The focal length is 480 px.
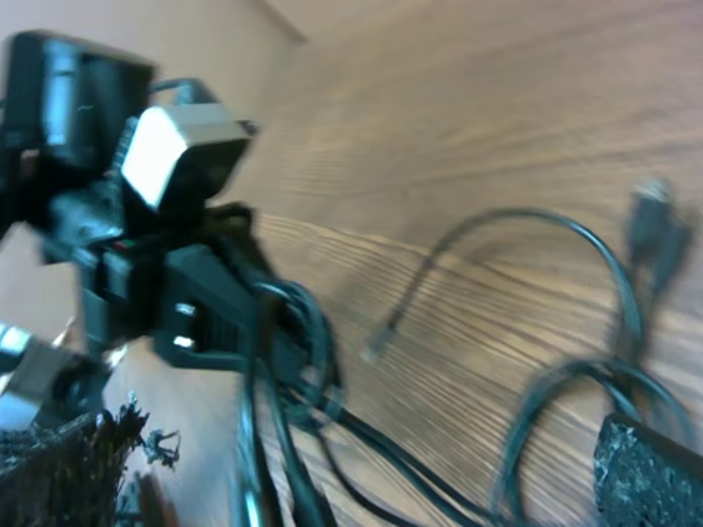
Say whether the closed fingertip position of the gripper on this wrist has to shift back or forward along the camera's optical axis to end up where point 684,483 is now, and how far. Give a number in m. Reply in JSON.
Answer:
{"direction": "back", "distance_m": 0.027}

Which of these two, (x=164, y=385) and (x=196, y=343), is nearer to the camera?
(x=196, y=343)

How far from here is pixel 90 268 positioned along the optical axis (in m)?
0.209

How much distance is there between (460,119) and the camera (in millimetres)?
441

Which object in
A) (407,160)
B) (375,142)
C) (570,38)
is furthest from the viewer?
(375,142)

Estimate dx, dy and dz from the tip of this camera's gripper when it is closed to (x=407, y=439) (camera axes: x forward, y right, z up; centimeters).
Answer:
(22.4, 3.5, -8.4)

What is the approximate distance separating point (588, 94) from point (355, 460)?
0.315 m

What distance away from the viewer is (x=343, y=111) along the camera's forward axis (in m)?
0.658

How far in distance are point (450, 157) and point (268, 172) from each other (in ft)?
1.375

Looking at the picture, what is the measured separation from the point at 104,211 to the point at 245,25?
2.841 feet

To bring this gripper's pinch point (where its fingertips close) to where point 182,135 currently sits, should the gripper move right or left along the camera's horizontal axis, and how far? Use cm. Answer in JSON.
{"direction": "left", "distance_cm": 6.9}

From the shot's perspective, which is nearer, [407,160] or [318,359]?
[318,359]

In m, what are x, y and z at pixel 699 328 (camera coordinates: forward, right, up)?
(0.218, 0.165, -0.031)

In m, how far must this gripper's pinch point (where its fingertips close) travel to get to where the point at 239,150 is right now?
0.156

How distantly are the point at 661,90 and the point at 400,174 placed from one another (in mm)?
236

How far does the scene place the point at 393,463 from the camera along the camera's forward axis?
319 millimetres

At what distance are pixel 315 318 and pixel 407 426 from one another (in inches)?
5.84

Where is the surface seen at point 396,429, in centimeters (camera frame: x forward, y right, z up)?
(33.0, 3.1, -11.6)

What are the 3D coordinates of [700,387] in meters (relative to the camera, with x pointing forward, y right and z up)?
(0.208, 0.158, -0.056)

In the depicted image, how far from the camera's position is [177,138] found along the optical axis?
7.42 inches

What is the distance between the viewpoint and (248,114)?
100.9 cm

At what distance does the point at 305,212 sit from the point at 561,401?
412 mm

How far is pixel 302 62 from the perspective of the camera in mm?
927

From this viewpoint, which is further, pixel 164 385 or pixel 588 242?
pixel 164 385

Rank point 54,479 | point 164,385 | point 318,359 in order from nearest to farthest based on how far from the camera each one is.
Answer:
1. point 54,479
2. point 318,359
3. point 164,385

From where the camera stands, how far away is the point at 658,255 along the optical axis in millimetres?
248

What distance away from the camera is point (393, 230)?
441mm
